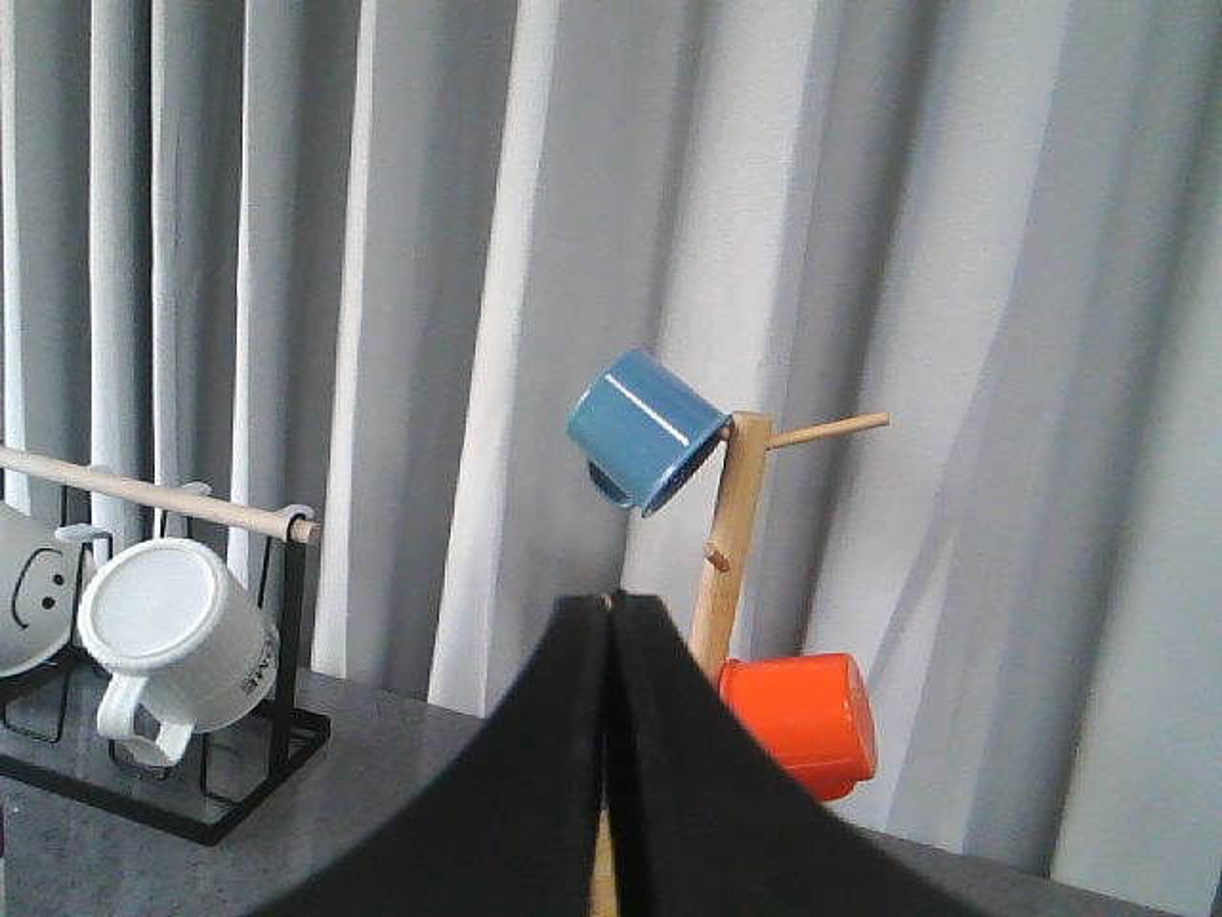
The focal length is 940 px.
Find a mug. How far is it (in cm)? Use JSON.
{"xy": [184, 640], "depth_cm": 49.1}
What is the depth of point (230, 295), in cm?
76.2
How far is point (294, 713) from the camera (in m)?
0.660
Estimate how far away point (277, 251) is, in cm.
71.8
